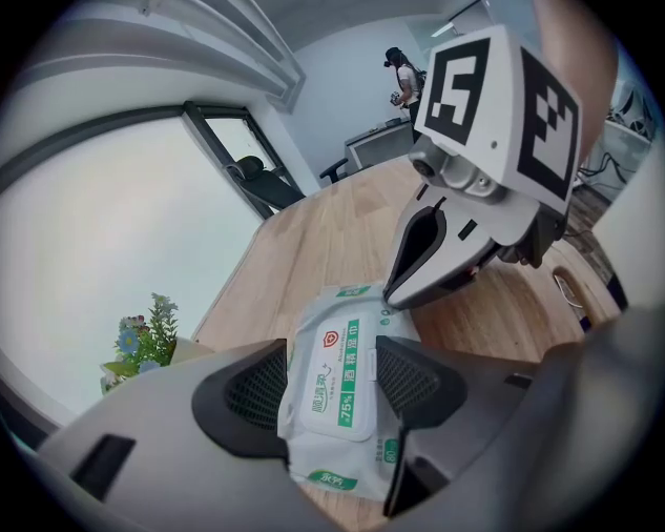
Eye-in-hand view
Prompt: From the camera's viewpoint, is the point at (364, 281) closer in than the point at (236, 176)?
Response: Yes.

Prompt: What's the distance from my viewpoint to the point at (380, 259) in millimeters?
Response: 229

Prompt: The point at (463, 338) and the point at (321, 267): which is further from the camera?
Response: point at (321, 267)

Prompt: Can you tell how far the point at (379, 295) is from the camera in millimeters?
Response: 151

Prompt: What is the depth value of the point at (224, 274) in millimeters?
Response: 820

